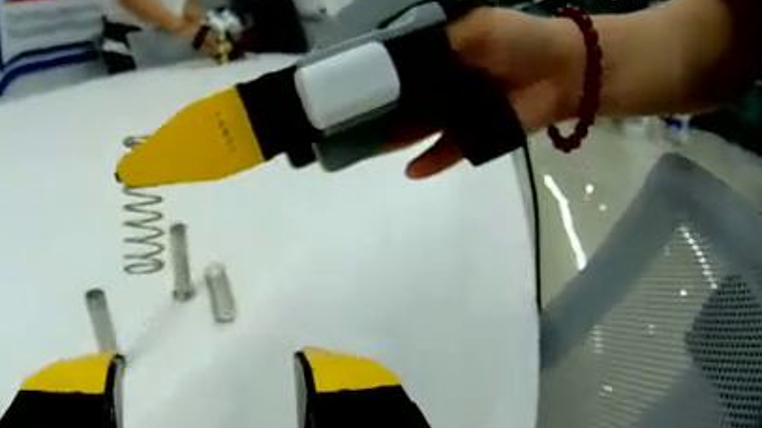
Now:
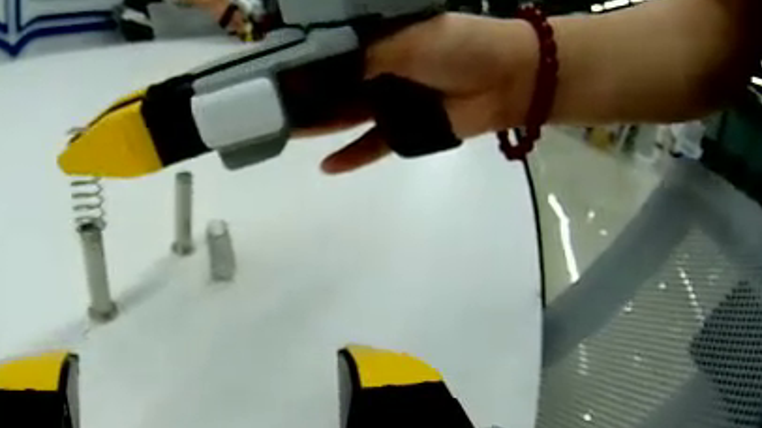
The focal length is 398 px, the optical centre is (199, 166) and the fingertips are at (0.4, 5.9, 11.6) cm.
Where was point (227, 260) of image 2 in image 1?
[227, 302]
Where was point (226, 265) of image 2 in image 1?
[227, 307]
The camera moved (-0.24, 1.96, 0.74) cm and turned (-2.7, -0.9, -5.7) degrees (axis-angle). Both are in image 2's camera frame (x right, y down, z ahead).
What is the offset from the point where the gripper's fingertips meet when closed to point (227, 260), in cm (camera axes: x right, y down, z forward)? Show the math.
In image 1: (227, 302)
Lens distortion: too large to triangulate
Estimated depth ≈ 25.3 cm
Right of the camera = (x − centre x) × depth / focal length = (227 − 199) × 25.3 / 398 = 1.8 cm
Down from the camera = (y − centre y) × depth / focal length = (260 − 166) × 25.3 / 398 = 6.0 cm
From the fingertips = (right, down, depth) − fingertips = (1.8, 6.0, 25.3) − (0.4, 5.9, 11.6) = (1.4, 0.1, 13.7) cm
If I closed now, would that point be between the fingertips? no
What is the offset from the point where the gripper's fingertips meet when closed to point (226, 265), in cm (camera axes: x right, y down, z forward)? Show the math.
In image 1: (227, 307)
Lens distortion: too large to triangulate
Estimated depth ≈ 25.0 cm
Right of the camera = (x − centre x) × depth / focal length = (226 − 199) × 25.0 / 398 = 1.7 cm
Down from the camera = (y − centre y) × depth / focal length = (265 − 166) × 25.0 / 398 = 6.2 cm
From the fingertips = (right, down, depth) − fingertips = (1.7, 6.2, 25.0) − (0.4, 5.9, 11.6) = (1.3, 0.3, 13.4) cm
If I closed now, would that point be between the fingertips? no
